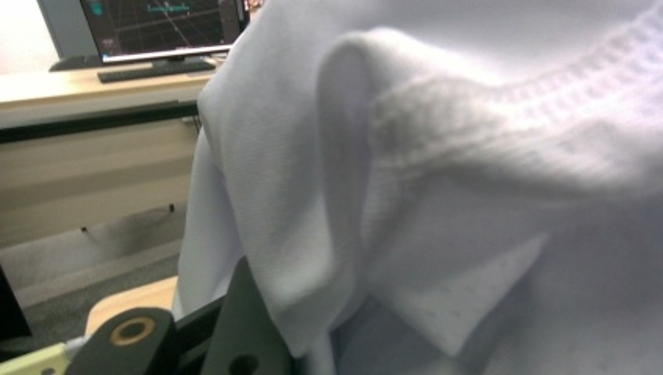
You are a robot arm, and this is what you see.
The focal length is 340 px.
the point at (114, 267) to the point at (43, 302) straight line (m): 0.25
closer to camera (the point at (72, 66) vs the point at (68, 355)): point at (68, 355)
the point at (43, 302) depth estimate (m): 1.27
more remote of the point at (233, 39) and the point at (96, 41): point at (233, 39)
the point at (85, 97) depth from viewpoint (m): 1.08
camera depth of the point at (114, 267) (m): 1.43
